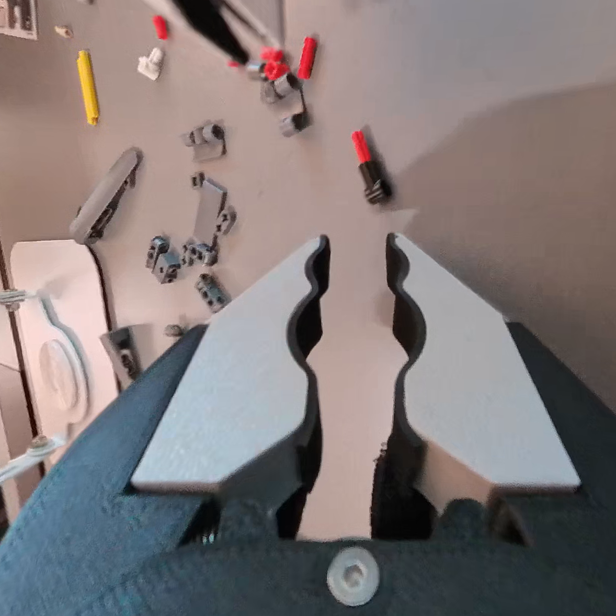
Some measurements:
- depth at the surface at (27, 486): 56 cm.
- the surface at (103, 445) z distance from camera: 7 cm.
- depth of the surface at (539, 494): 6 cm.
- the surface at (408, 591) camera range: 5 cm.
